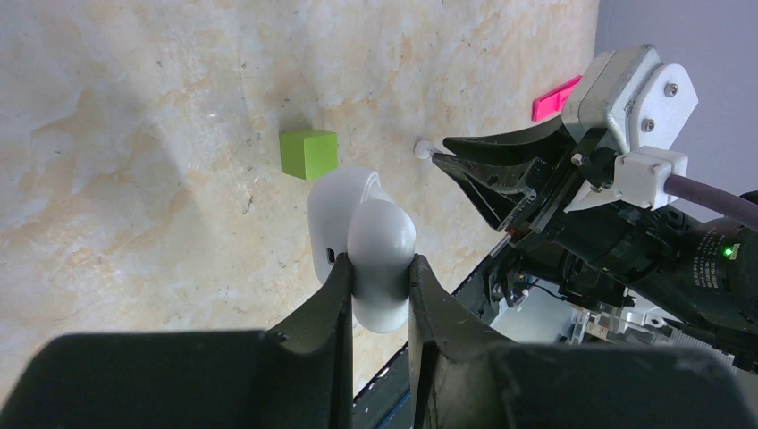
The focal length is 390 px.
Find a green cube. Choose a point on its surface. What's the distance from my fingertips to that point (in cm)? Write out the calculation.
Where the fingertips would meet: at (385, 264), depth ≈ 14.9 cm
Green cube: at (307, 147), depth ≈ 22.2 cm
Ahead = object depth - fingertip depth = 22.2 - 14.9 = 7.3 cm
Right of the fingertips ≈ -4.5 cm
Down from the fingertips ≈ -5.8 cm
Total distance = sqrt(ahead^2 + right^2 + down^2) = sqrt(7.3^2 + (-4.5)^2 + (-5.8)^2) = 10.4 cm
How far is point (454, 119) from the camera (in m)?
0.36
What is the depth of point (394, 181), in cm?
32.6
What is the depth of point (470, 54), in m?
0.36
